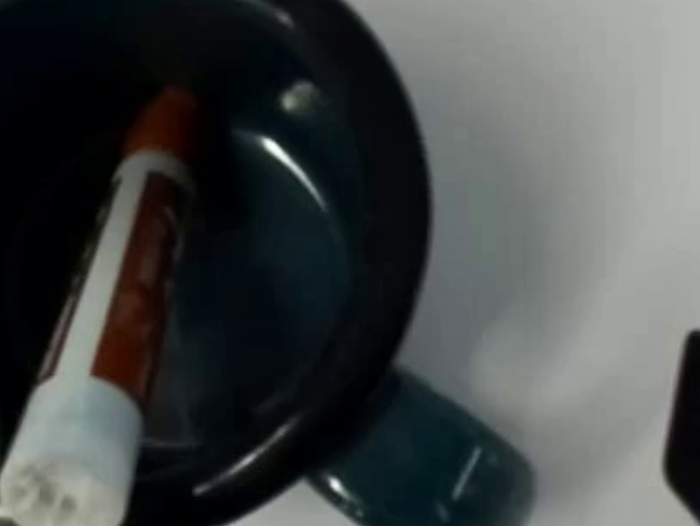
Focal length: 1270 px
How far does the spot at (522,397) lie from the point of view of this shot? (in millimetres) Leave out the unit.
283
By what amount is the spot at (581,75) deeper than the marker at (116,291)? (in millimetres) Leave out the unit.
93
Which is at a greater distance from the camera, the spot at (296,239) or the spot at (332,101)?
spot at (296,239)
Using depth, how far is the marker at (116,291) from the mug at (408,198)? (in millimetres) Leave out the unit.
48
